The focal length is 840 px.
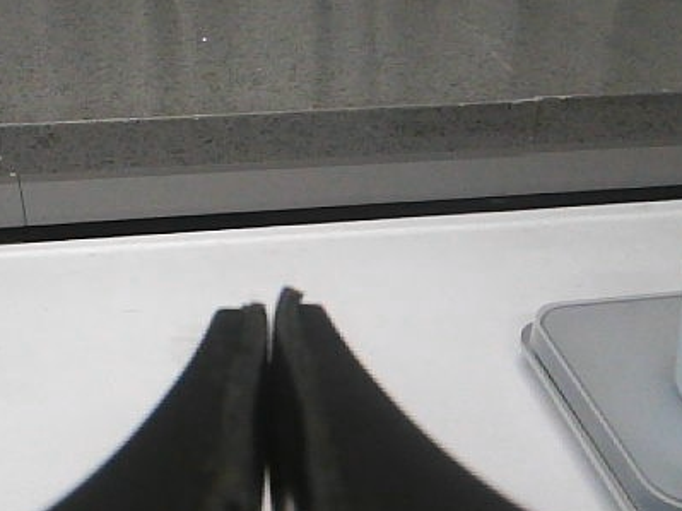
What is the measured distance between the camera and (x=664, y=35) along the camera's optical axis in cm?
73.4

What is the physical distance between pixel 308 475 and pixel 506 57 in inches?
25.10

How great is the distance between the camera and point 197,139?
57.3cm

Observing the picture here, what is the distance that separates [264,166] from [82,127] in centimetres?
13.2

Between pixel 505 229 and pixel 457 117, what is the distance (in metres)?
0.096

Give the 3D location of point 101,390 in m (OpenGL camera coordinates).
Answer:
(-0.136, -0.077, -0.479)

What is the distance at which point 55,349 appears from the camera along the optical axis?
0.505 meters

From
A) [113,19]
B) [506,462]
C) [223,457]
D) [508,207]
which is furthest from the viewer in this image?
[113,19]

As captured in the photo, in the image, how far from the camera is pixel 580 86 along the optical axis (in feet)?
2.067

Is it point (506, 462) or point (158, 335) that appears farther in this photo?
point (158, 335)

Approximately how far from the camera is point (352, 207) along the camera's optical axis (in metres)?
0.643

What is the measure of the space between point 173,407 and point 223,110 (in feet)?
1.640

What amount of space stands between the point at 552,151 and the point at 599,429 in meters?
0.272

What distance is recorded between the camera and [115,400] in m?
0.473

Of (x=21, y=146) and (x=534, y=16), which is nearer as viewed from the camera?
(x=21, y=146)

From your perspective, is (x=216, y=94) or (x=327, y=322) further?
(x=216, y=94)

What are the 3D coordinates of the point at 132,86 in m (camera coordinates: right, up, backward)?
(-0.154, 0.125, -0.602)

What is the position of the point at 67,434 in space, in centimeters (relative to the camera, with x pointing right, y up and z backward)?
(-14.6, -9.5, -45.1)

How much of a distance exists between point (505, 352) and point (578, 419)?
80mm

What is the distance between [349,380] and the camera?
0.320ft

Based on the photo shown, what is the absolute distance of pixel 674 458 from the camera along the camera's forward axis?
16.36 inches

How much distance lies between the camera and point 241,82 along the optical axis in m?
0.615

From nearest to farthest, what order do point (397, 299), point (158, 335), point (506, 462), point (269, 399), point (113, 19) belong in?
point (269, 399), point (506, 462), point (158, 335), point (397, 299), point (113, 19)
